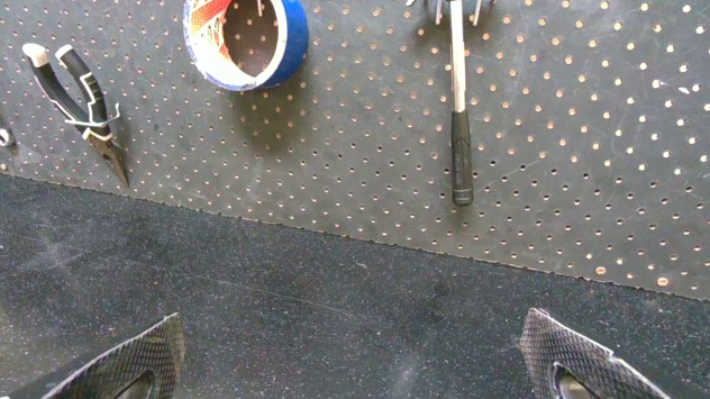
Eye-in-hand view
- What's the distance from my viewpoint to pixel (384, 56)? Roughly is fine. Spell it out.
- thirty-one centimetres
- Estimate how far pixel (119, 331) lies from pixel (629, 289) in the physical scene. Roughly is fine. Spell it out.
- forty-four centimetres
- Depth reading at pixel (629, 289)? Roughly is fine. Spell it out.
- thirty-four centimetres
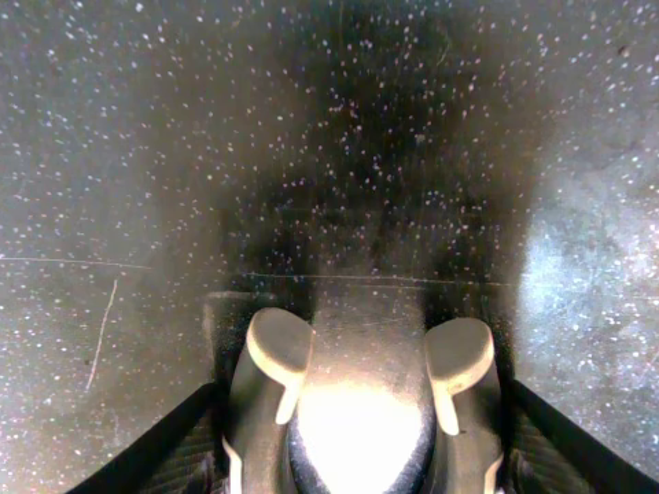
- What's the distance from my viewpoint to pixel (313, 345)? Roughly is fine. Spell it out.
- nine centimetres
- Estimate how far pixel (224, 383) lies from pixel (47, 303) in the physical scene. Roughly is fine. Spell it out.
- four centimetres
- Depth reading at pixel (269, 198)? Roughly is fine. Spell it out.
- eight centimetres
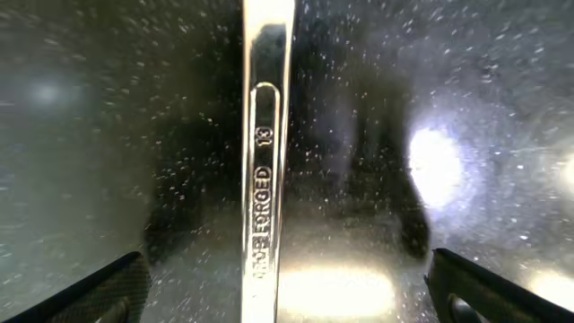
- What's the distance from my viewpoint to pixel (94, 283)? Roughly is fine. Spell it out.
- seven centimetres
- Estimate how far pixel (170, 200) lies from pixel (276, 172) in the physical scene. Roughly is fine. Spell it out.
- four centimetres
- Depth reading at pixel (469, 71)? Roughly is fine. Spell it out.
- eight centimetres
